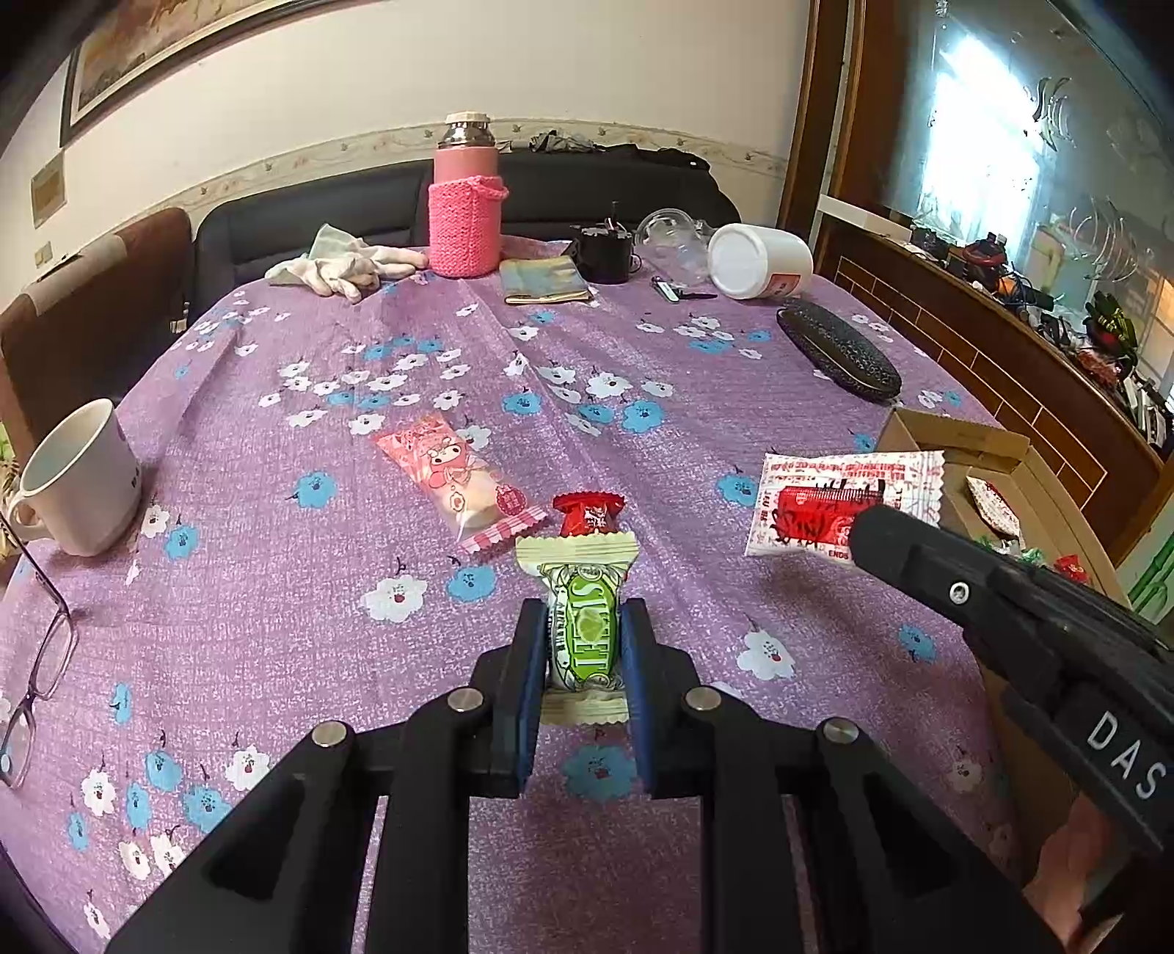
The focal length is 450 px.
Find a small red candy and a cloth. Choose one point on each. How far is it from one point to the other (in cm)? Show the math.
Small red candy: pixel (588, 511), depth: about 18.7 cm
Cloth: pixel (338, 265), depth: about 38.0 cm
Gap across the image: about 35.9 cm
Depth gap = 38.0 - 18.7 = 19.3 cm
Straight-line distance = sqrt(gap across the image^2 + depth gap^2) = sqrt(35.9^2 + 19.3^2) = 40.8 cm
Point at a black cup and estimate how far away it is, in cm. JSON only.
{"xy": [602, 254], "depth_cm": 42.9}
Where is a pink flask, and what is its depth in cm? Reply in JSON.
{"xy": [467, 206], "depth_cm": 38.1}
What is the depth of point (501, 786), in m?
0.065
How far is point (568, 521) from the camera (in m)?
0.190
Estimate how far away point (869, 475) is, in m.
0.116
